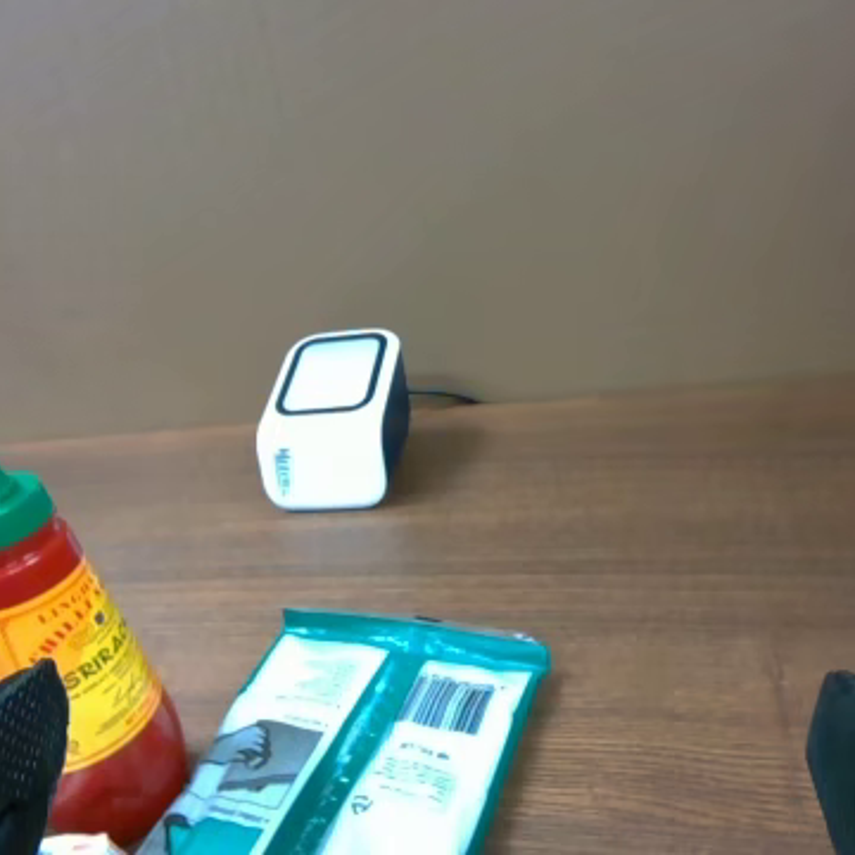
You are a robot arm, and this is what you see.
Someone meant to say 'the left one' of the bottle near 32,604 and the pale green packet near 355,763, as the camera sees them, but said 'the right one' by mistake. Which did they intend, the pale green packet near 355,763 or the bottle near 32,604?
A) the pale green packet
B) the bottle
B) the bottle
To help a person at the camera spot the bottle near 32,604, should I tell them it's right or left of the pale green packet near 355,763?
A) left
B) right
A) left
